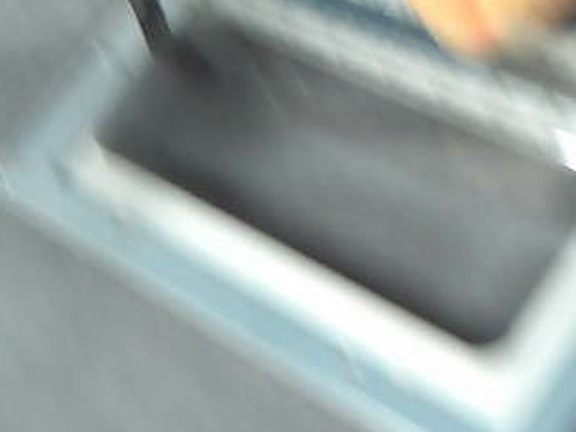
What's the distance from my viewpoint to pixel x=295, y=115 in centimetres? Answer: 42.7
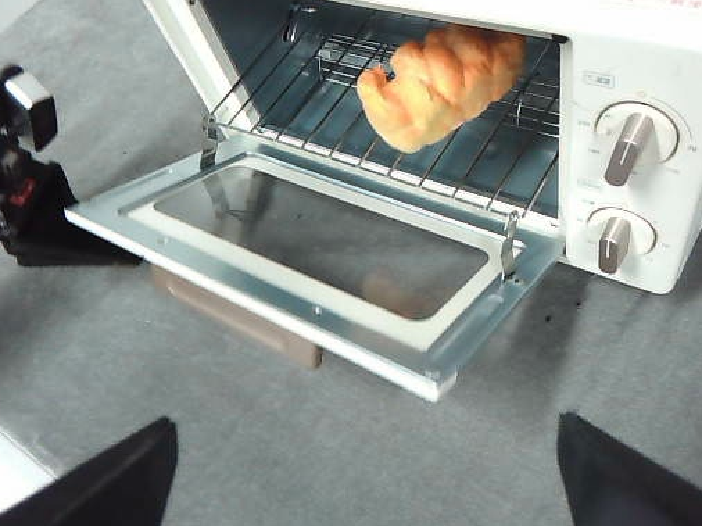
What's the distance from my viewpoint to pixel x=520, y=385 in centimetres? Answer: 39.2
